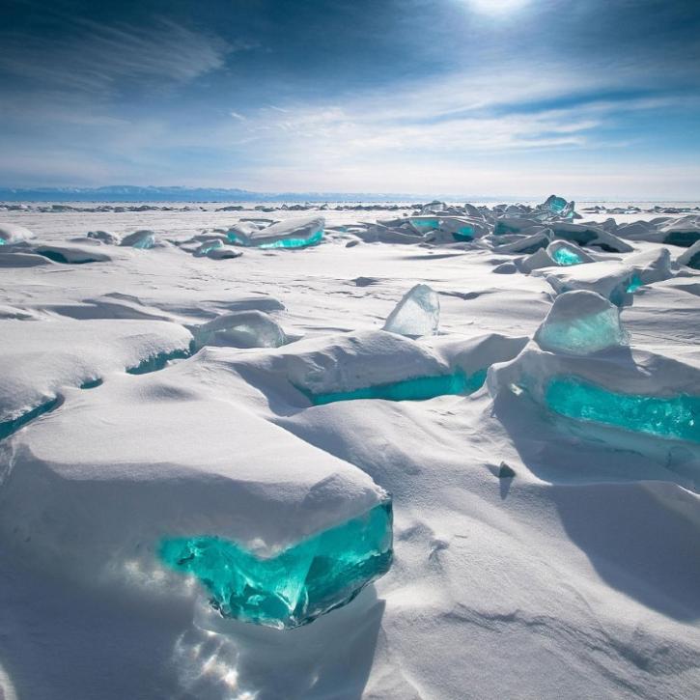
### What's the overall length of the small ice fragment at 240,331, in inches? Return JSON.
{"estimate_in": 20.3}

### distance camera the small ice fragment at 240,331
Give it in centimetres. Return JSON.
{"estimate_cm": 353.5}

